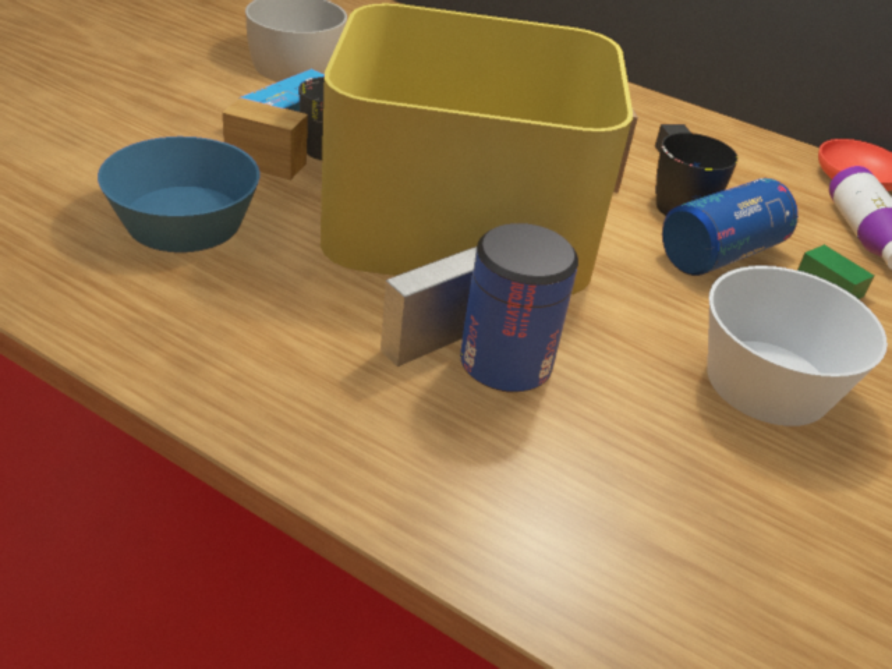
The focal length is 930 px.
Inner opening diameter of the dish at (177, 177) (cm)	13
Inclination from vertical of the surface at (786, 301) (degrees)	14
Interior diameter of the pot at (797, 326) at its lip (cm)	13
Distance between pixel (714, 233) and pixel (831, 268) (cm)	13
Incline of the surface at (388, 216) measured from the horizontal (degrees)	90
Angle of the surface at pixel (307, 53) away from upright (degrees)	3
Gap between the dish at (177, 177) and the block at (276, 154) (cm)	4
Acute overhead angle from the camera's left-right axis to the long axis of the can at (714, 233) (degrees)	36
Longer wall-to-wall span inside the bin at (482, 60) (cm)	24
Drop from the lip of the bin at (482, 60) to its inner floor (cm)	16
